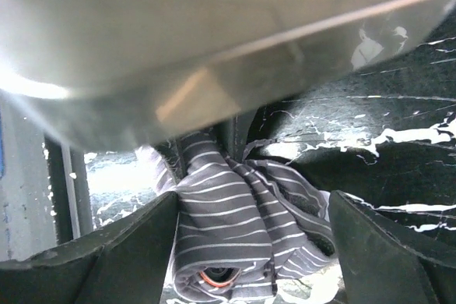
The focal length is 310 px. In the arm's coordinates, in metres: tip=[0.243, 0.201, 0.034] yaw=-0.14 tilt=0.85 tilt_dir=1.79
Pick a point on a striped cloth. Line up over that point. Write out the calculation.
Striped cloth: pixel (261, 196)
Spot straight below the gripper: (250, 175)
Offset right in the picture ≈ 0.007 m
Offset up in the picture ≈ -0.008 m
Picture right, in the arm's axes = (cos(yaw), sin(yaw)) = (cos(-0.14), sin(-0.14)) = (0.990, -0.140)
Picture up, in the arm's axes = (-sin(yaw), cos(yaw)) = (0.140, 0.990)
Move = offset right × picture right + offset up × picture up = 0.007 × (0.990, -0.140) + (-0.008) × (0.140, 0.990) = (0.006, -0.009) m
Goal = tip + move = (0.243, 0.201) + (0.006, -0.009) = (0.249, 0.192) m
Length of the move = √(0.006² + (-0.009)²) = 0.011 m
Already lined up (within 0.02 m)? 0.011 < 0.02, so yes
